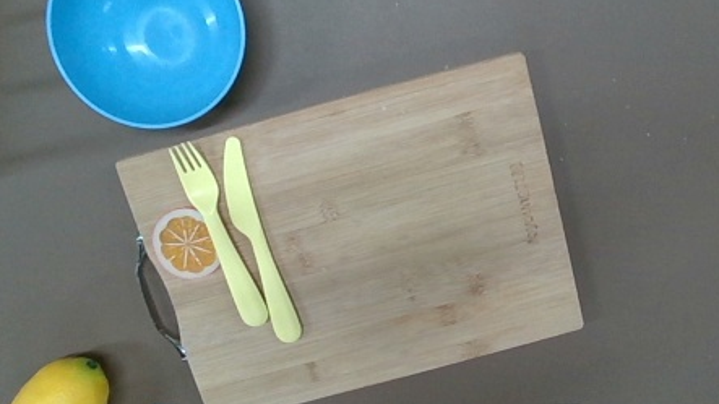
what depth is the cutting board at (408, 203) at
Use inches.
About 19.7 inches.
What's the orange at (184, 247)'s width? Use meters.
It measures about 0.047 meters.
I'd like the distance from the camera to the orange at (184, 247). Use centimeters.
49.7 centimeters or so.
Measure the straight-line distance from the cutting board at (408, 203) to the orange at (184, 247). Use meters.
My estimate is 0.181 meters.
